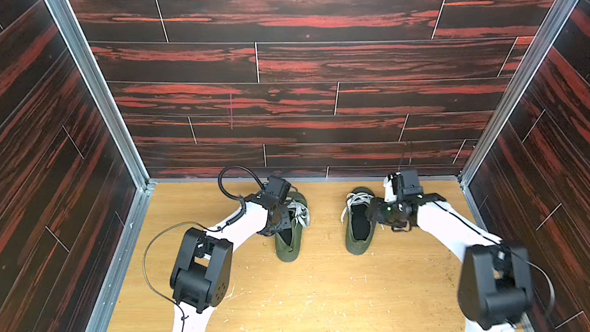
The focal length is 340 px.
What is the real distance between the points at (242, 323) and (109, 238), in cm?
50.5
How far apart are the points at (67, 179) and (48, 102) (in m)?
0.185
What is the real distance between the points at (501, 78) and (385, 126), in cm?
33.5
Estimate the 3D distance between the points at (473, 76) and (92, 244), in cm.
117.5
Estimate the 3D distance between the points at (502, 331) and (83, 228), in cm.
99.3
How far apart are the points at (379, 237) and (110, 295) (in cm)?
81.9
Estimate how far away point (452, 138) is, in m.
1.127
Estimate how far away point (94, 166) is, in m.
0.967
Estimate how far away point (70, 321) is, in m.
0.864
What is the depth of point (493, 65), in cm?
92.7
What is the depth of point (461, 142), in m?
1.142
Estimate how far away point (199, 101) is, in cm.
99.9
